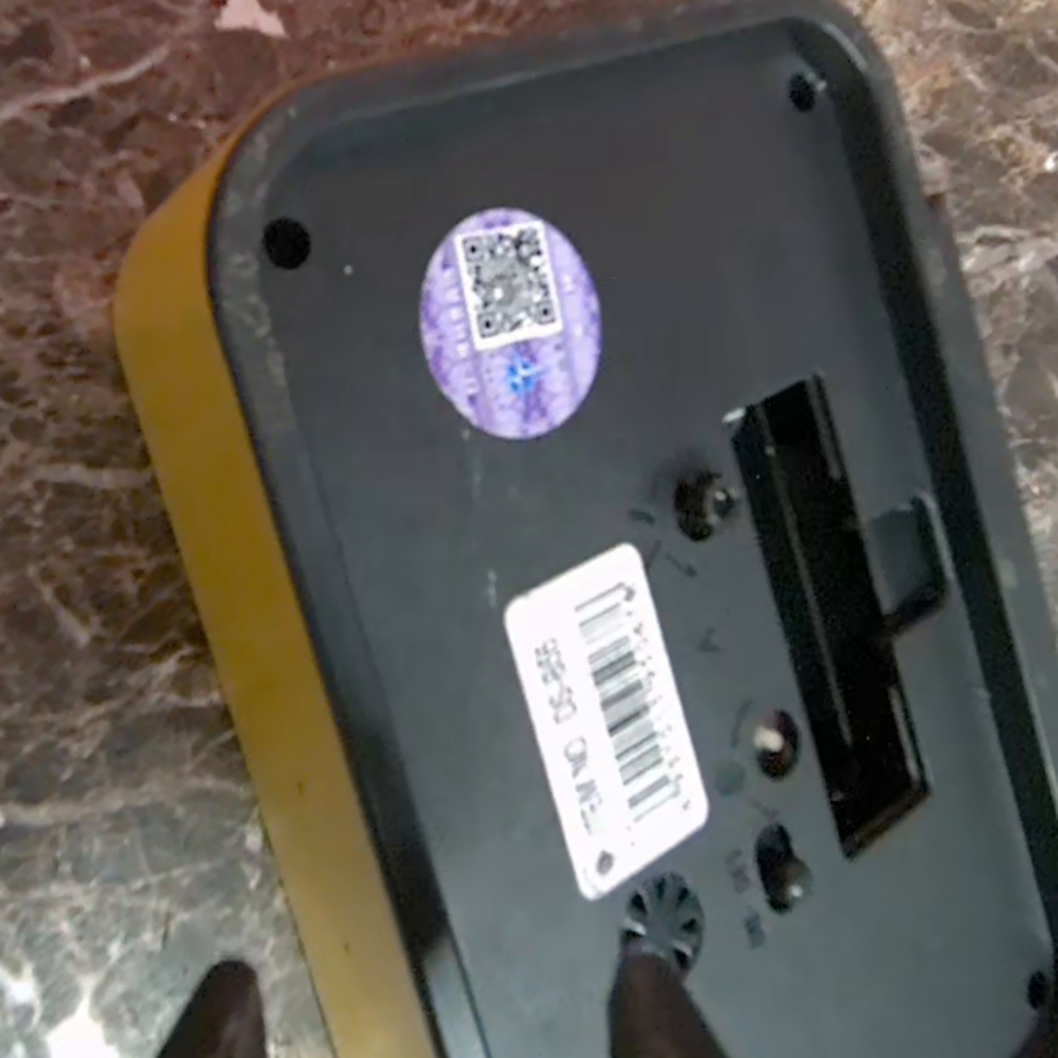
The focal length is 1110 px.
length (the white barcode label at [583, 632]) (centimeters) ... 3
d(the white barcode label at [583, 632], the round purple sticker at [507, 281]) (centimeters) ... 4
